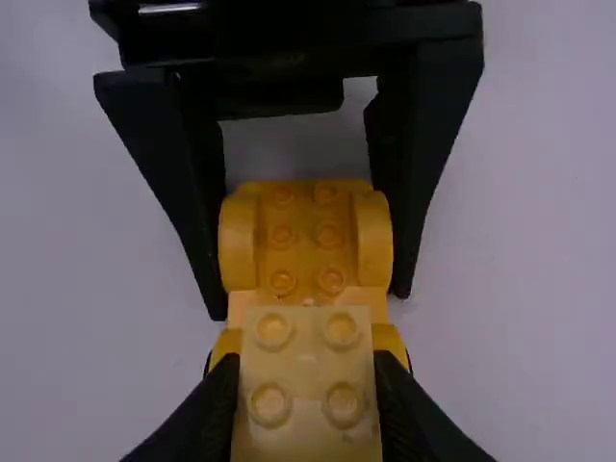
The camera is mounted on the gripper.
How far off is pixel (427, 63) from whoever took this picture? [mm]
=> 93 mm
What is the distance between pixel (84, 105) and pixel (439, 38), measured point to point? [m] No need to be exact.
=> 0.17 m
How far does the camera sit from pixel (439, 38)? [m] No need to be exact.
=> 0.09 m
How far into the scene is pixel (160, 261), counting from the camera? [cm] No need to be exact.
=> 15 cm
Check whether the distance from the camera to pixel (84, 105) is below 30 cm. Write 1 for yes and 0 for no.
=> 1
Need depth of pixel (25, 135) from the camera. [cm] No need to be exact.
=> 18 cm
